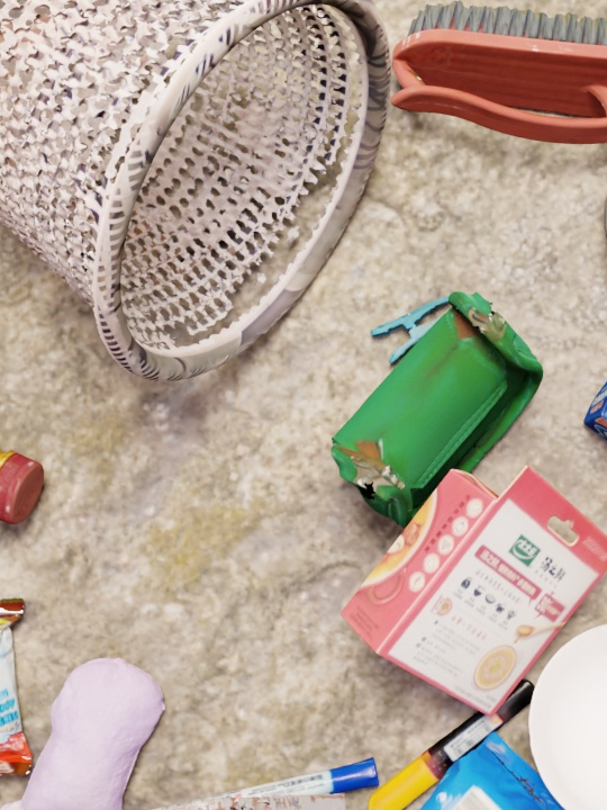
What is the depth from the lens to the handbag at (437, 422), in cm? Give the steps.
Opposite edges: (342, 477), (506, 320)
Actual size across the line of sight ≈ 12.8 cm
Size in pixels = √((506 − 342)² + (477 − 320)²) = 227 px
Focal length ≈ 1030 px
Distance = focal length × actual size ÷ size in pixels = 1030 × 12.8 ÷ 227 = 58.1 cm
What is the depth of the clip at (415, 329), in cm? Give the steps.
Opposite edges: (382, 335), (446, 295)
Actual size across the line of sight ≈ 4.7 cm
Size in pixels = √((446 − 382)² + (335 − 295)²) = 75 px
Distance = focal length × actual size ÷ size in pixels = 1030 × 4.7 ÷ 75 = 64.5 cm
